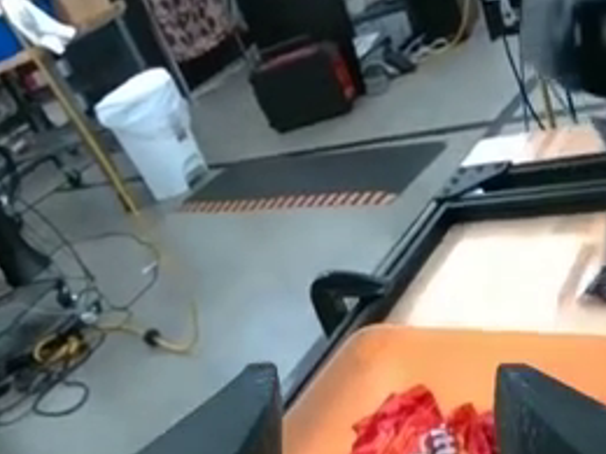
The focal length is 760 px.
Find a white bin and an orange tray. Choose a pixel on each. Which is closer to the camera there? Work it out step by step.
White bin: pixel (145, 108), depth: about 399.7 cm
Orange tray: pixel (390, 359), depth: about 50.0 cm
Comparison: 50.0 < 399.7
Answer: orange tray
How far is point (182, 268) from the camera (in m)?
3.346
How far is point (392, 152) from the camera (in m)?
3.550
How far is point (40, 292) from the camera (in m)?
3.513
